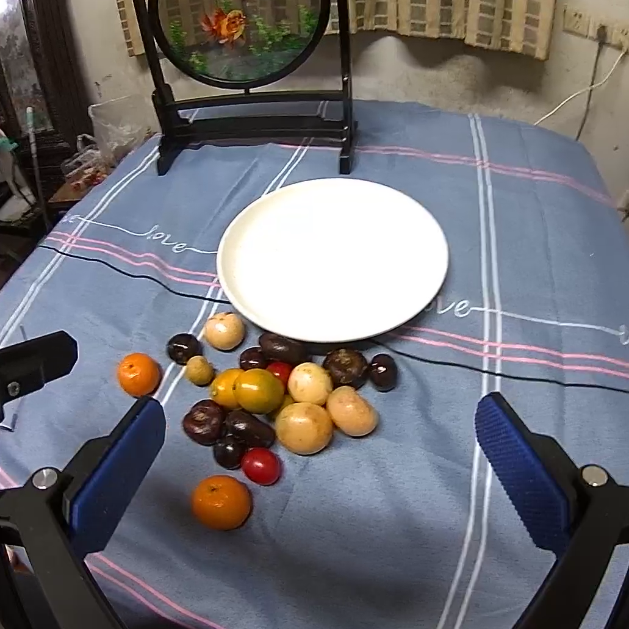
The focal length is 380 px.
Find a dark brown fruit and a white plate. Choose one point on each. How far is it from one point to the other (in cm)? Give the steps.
Dark brown fruit: at (382, 366), depth ≈ 32.6 cm
White plate: at (324, 259), depth ≈ 44.0 cm
Difference across the image ≈ 11.6 cm
Depth difference = 44.0 - 32.6 = 11.4 cm
Total distance = √(difference across the image² + depth difference²) = √(11.6² + 11.4²) = 16.3 cm
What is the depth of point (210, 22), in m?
0.47
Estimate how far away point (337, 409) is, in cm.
29.2
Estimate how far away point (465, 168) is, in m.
0.53
